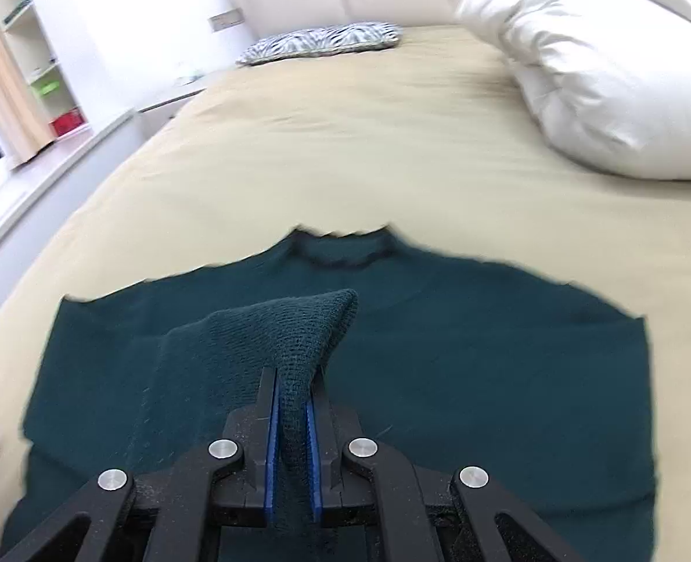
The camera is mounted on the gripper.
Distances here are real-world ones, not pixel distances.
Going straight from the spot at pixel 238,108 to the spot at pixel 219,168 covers 30 centimeters.
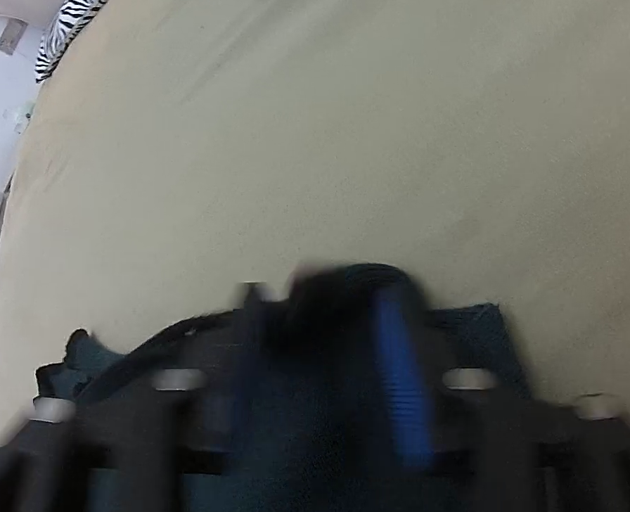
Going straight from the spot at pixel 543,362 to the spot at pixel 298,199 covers 10 centimeters.
